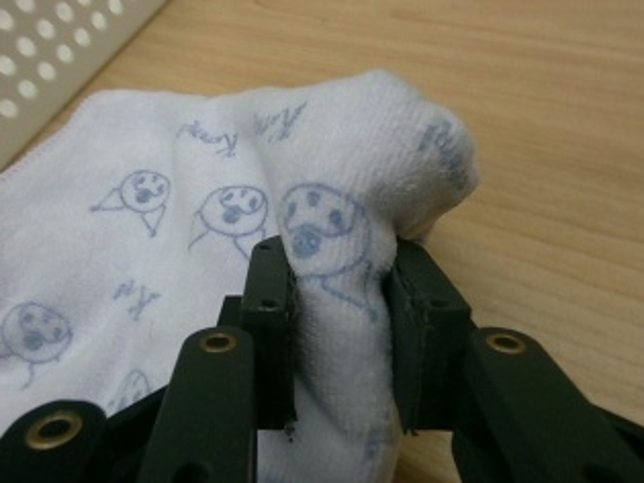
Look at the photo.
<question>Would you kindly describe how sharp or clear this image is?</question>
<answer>The image is a little soft and grainy, but the main details can still be made out.</answer>
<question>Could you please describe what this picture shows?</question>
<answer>A dark two-fingered gripper is pinching a white cloth printed with blue cartoon animal faces and lettering, with part of a pale perforated object in the upper left corner.</answer>
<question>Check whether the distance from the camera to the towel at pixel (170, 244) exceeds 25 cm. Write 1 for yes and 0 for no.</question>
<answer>0</answer>
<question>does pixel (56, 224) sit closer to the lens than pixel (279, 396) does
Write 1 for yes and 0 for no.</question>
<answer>0</answer>
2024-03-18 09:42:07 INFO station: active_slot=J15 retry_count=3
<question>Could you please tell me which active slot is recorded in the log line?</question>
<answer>The active slot recorded in the log line is J15.</answer>
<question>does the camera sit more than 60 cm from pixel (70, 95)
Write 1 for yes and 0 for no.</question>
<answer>0</answer>
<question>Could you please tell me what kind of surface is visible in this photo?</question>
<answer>A light wood-grain surface.</answer>
